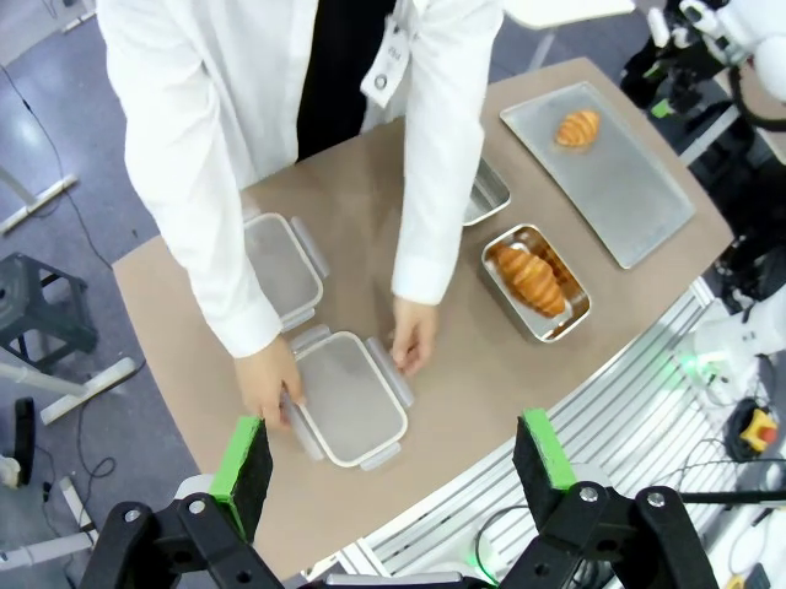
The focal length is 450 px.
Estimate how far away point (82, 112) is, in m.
1.77
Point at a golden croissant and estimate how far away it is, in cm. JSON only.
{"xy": [528, 275], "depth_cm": 69.7}
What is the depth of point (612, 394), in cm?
83.7
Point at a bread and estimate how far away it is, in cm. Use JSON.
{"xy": [577, 131], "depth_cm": 82.4}
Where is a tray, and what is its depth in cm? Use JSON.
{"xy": [525, 238], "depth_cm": 73.1}
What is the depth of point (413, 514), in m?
0.73
